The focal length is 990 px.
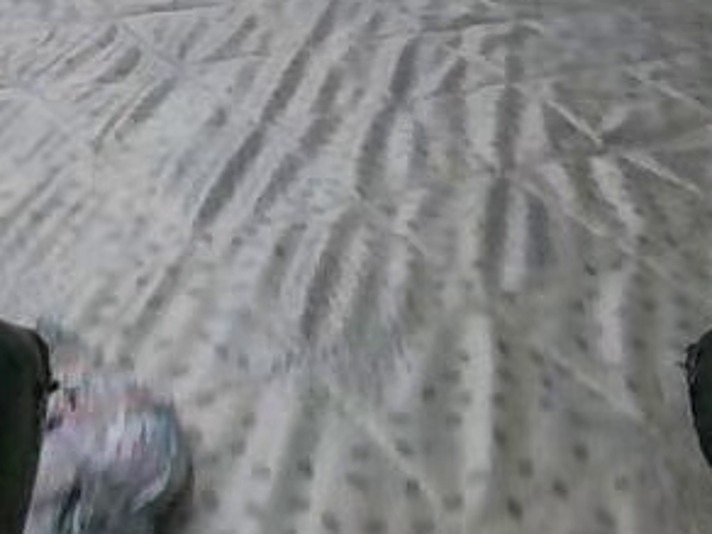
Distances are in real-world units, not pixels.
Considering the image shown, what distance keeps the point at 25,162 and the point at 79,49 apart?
15.3cm

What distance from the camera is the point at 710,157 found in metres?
0.604

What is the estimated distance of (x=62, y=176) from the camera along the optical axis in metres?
0.502

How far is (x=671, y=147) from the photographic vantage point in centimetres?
61.0

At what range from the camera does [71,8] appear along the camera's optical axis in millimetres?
695

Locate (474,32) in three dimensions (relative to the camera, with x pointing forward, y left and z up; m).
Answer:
(0.728, -0.084, 0.169)

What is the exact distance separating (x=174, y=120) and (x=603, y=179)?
0.245 m

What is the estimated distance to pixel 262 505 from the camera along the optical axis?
334 millimetres

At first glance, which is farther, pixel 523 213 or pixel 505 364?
pixel 523 213

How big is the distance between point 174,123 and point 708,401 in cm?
49.1

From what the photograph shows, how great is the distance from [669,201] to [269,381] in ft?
0.907

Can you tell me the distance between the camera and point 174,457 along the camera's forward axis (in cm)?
32.3

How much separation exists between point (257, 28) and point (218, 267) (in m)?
0.297

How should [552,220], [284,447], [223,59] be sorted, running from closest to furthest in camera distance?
[284,447] < [552,220] < [223,59]

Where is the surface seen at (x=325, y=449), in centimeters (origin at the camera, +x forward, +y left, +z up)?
(36.0, 1.2, -6.7)

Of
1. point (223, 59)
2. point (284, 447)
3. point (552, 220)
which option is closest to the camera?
point (284, 447)

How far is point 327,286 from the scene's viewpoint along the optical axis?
44.6cm

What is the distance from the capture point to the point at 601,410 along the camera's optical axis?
39.7 centimetres

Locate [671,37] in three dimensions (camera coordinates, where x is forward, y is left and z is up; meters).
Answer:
(0.765, -0.237, 0.172)

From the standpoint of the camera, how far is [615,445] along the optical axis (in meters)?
0.382

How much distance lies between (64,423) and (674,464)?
0.223 metres
